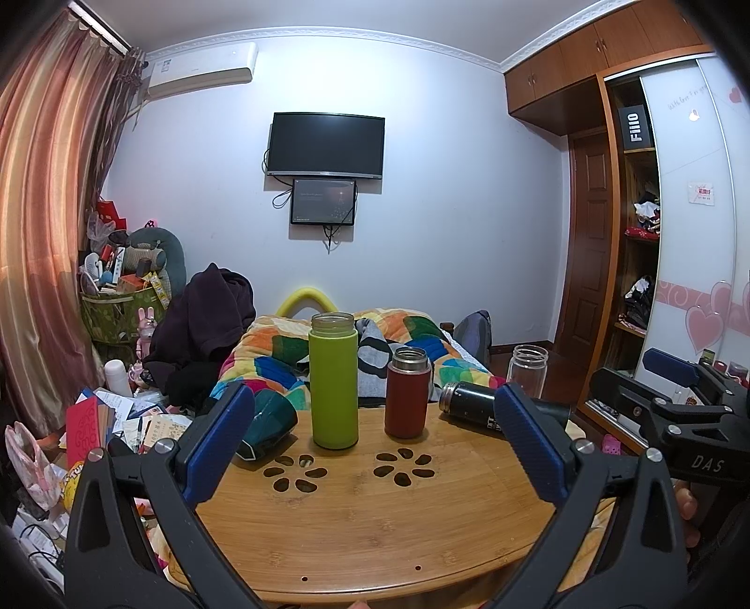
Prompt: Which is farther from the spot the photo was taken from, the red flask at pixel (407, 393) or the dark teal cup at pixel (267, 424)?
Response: It would be the red flask.

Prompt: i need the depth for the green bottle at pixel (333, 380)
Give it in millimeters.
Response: Looks like 339 millimeters.

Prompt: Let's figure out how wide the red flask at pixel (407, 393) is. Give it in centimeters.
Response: About 6.4 centimeters, judging by the image.

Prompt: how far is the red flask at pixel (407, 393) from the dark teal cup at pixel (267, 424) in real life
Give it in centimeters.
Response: I get 18.7 centimeters.

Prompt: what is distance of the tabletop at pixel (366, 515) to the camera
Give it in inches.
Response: Somewhere near 9.4 inches.

